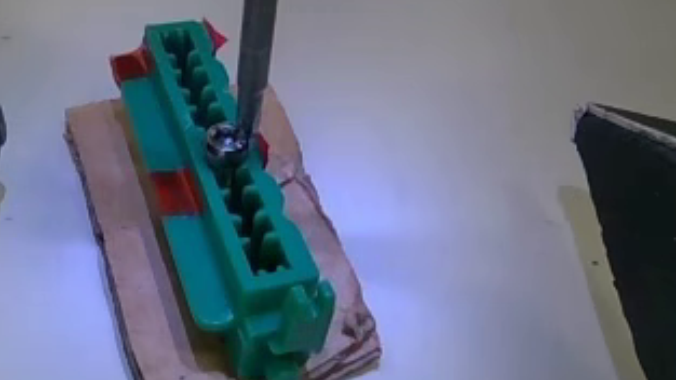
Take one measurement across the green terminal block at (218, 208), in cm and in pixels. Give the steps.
Real span ≈ 1.4 cm
Edges: (165, 232), (276, 183)
Apparent span = sqrt((276 - 165)^2 + (232 - 183)^2) = 121 px
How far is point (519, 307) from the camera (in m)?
0.10
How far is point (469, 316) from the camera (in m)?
0.10
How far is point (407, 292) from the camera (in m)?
0.10
